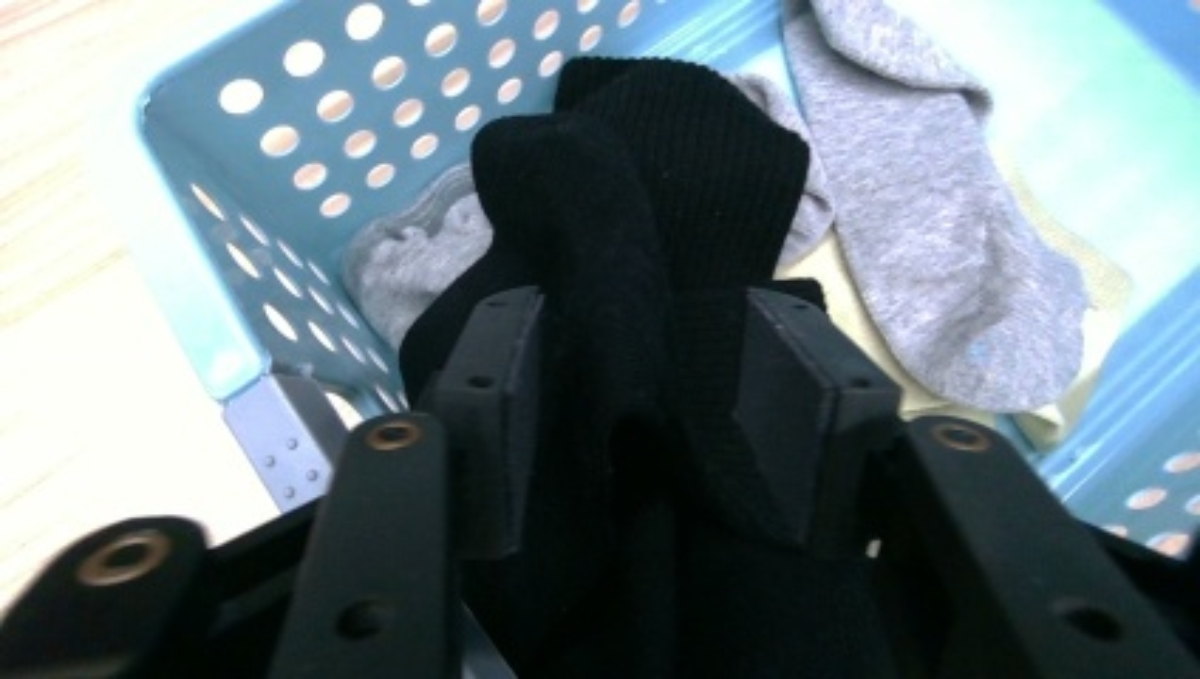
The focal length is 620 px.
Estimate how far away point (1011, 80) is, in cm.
21.0
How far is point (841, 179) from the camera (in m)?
0.19
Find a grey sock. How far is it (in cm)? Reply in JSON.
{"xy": [972, 292], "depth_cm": 17.0}
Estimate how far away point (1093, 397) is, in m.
0.18
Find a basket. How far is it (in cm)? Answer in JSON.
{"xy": [301, 125], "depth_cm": 14.3}
